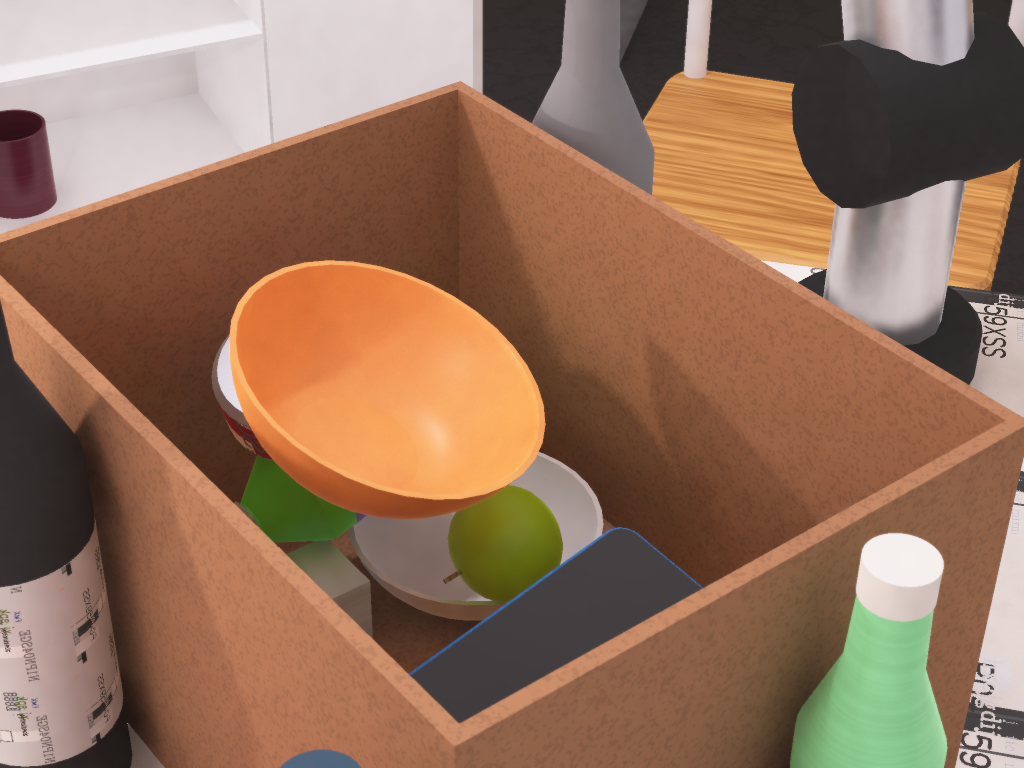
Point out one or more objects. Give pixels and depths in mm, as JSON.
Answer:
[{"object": "bowl", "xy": [382, 390], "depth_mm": 899}]

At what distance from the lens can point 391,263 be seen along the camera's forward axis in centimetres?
103.6

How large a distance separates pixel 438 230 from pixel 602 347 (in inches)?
5.20

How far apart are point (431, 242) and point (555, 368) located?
104mm

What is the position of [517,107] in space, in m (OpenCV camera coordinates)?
(0.010, -0.488, 3.199)

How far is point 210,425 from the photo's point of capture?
100.8 cm

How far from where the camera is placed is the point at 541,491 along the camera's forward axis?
1.027 meters

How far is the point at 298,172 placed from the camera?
962 millimetres

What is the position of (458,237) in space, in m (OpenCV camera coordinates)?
(-0.031, -0.086, 1.060)

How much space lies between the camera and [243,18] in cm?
204.4

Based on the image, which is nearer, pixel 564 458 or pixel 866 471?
pixel 866 471

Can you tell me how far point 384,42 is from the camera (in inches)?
74.31

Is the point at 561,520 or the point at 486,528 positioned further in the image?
the point at 561,520

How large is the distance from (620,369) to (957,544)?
10.06 inches

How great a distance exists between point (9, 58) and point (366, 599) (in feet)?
3.971

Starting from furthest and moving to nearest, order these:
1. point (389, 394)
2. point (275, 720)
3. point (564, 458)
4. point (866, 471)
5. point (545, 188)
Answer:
point (564, 458), point (545, 188), point (389, 394), point (866, 471), point (275, 720)

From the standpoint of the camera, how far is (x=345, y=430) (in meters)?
0.871

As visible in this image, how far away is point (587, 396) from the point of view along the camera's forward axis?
3.316 feet
